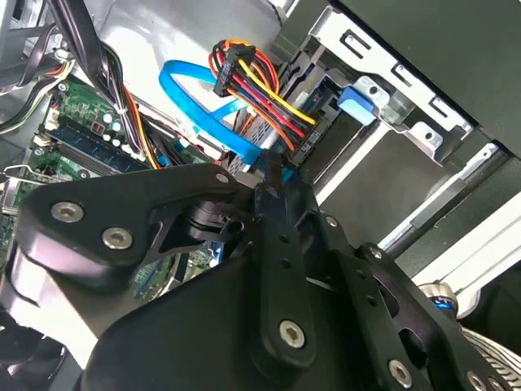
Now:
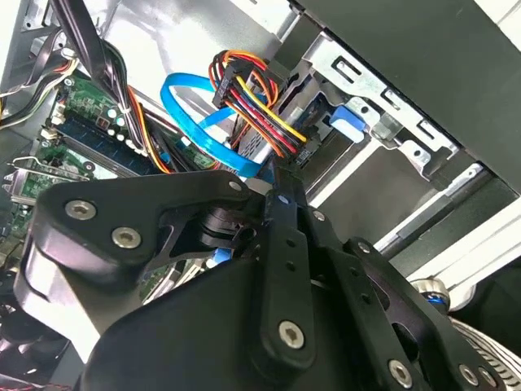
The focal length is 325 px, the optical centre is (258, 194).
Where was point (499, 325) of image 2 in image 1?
[506, 332]
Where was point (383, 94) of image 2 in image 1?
[394, 70]
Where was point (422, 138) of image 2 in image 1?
[434, 116]
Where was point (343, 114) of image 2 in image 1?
[351, 95]
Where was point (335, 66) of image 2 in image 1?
[344, 40]
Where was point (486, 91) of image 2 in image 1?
[501, 62]
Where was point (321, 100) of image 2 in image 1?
[325, 86]
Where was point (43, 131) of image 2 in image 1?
[36, 138]
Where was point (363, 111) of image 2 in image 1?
[372, 91]
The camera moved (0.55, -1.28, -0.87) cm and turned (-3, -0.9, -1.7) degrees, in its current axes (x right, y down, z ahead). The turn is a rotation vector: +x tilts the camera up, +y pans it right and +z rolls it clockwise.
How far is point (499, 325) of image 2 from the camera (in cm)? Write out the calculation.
In image 1: (506, 332)
Lens distortion: small
Without the rotation = (506, 332) rotated by (3, 0.9, 1.7) degrees = (505, 321)
Parallax in x = 505 - 499 = 6 px, too small to triangulate
Depth by eye: about 67.7 cm
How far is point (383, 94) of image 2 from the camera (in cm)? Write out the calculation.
In image 1: (394, 70)
Lens distortion: small
Without the rotation = (394, 70) rotated by (3, 0.9, 1.7) degrees = (407, 53)
Parallax in y = 53 - 94 = -41 px
Pixels from centre = 53 - 194 = -141 px
Depth = (focal length * move down - pixels from centre * move ahead) / parallax = (325 * (-1.28) - (-141) * (-0.87)) / (-41) = (-416 - 122.67) / (-41) = -538.67 / (-41) = 13.1 cm
